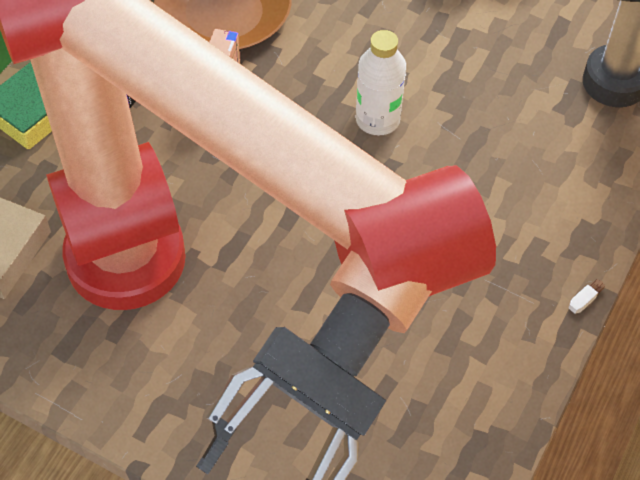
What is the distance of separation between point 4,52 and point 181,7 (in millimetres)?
315

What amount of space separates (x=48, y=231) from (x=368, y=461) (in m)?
0.443

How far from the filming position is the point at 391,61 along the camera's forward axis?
130.6cm

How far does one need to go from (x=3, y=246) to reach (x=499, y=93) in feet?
2.023

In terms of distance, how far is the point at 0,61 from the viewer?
65.20 inches

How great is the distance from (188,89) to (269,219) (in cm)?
38.4

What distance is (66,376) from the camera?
121.6cm

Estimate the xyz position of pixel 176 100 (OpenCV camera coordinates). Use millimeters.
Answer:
(-119, -115, 965)

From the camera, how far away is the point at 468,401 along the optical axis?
1.206 m

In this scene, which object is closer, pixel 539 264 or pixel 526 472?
pixel 526 472

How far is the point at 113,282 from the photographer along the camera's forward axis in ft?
4.062

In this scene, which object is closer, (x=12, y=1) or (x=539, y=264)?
(x=12, y=1)

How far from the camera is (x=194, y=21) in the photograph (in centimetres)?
148.7

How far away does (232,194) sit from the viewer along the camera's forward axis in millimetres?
1345

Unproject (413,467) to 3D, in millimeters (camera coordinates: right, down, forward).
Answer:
(93, 227, 1166)

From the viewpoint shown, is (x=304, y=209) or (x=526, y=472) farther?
(x=526, y=472)

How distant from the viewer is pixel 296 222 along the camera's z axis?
1.325 m

